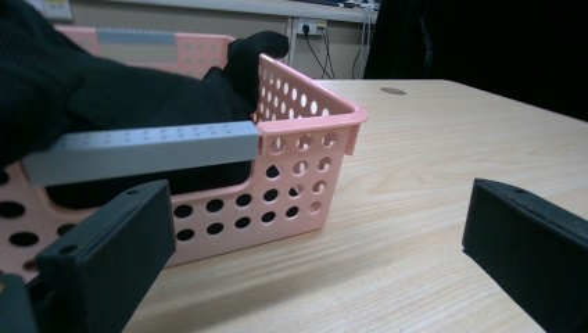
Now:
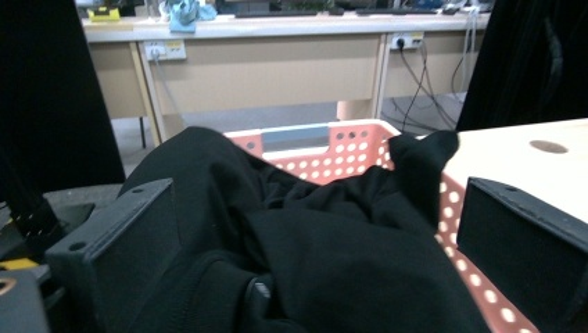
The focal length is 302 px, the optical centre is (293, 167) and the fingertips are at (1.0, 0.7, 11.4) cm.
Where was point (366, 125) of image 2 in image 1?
[215, 39]
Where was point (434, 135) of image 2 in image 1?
[262, 33]
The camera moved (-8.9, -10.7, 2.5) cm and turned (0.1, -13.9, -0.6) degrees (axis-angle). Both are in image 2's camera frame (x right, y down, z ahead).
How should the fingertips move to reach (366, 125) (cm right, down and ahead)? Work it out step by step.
In image 1: (215, 39)
Lens distortion: small
With the camera's turn undone = (215, 39) rotated by (-0.1, 13.9, 0.6) degrees = (291, 43)
Shift in y = 43 - 125 = -82 px
Pixels from centre = 43 - 167 = -124 px
Depth = (focal length * move down - pixels from centre * move ahead) / shift = (302 * (-10.7) - (-124) * 2.5) / (-82) = (-3231.4 - (-310)) / (-82) = -2921.4 / (-82) = 35.6 cm
Right of the camera = (x - centre x) * depth / focal length = (366 - 293) * 35.6 / 302 = 8.6 cm
Down from the camera = (y - centre y) * depth / focal length = (125 - 167) * 35.6 / 302 = -5.0 cm
Offset = (right, down, depth) - fingertips = (8.6, -5.0, 35.6) - (1.0, 0.7, 11.4) = (7.6, -5.7, 24.2) cm
Between the fingers? no
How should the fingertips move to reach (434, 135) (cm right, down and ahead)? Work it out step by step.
In image 1: (262, 33)
Lens distortion: small
With the camera's turn undone = (262, 33) rotated by (-0.1, 13.9, 0.6) degrees = (337, 33)
Shift in y = 33 - 135 = -102 px
Pixels from centre = 33 - 167 = -134 px
Depth = (focal length * move down - pixels from centre * move ahead) / shift = (302 * (-10.7) - (-134) * 2.5) / (-102) = (-3231.4 - (-335)) / (-102) = -2896.4 / (-102) = 28.4 cm
Right of the camera = (x - centre x) * depth / focal length = (434 - 293) * 28.4 / 302 = 13.3 cm
Down from the camera = (y - centre y) * depth / focal length = (135 - 167) * 28.4 / 302 = -3.0 cm
Offset = (right, down, depth) - fingertips = (13.3, -3.0, 28.4) - (1.0, 0.7, 11.4) = (12.3, -3.7, 17.0) cm
Between the fingers? no
